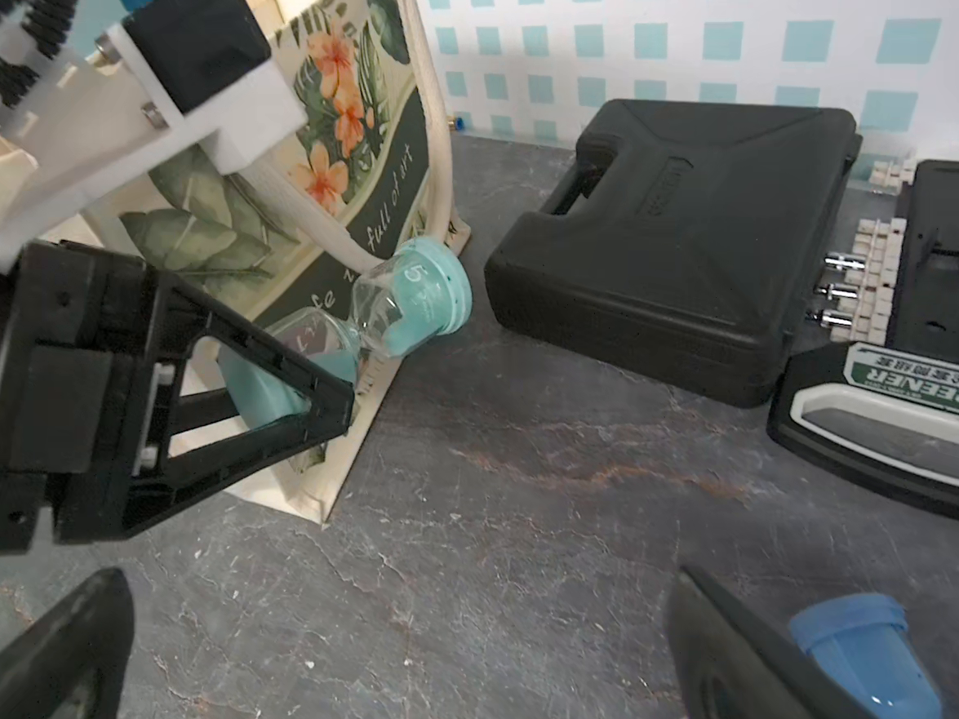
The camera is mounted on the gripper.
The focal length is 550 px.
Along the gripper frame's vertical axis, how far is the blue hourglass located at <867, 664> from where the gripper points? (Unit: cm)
down: 13.1 cm
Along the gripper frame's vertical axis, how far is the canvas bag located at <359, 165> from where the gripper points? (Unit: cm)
up: 0.7 cm
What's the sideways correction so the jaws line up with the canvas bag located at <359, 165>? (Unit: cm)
left: 2.8 cm
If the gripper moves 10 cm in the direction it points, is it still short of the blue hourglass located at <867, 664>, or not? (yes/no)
no
